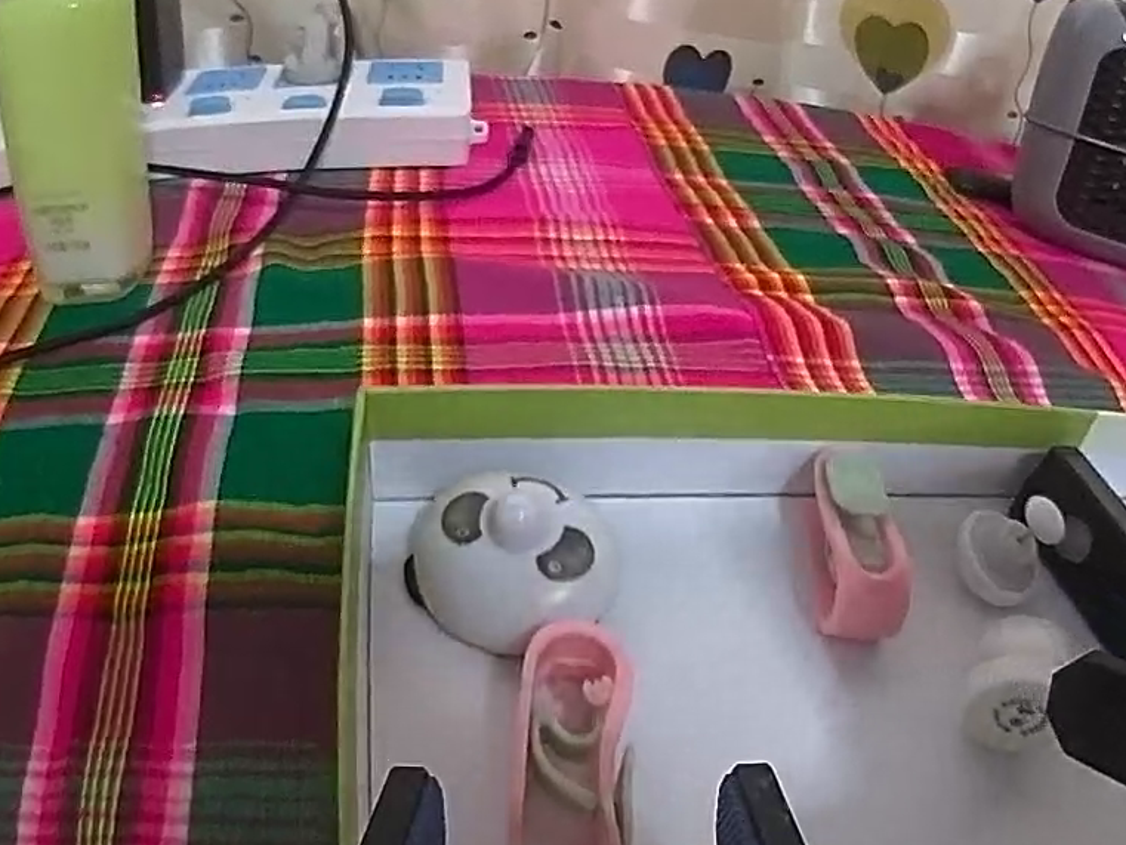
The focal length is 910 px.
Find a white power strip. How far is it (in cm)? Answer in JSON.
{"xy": [410, 110], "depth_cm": 33.2}
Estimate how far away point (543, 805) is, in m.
0.171
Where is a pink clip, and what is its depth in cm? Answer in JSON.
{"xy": [574, 672], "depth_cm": 17.7}
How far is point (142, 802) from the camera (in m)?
0.160
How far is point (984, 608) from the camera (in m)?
0.219
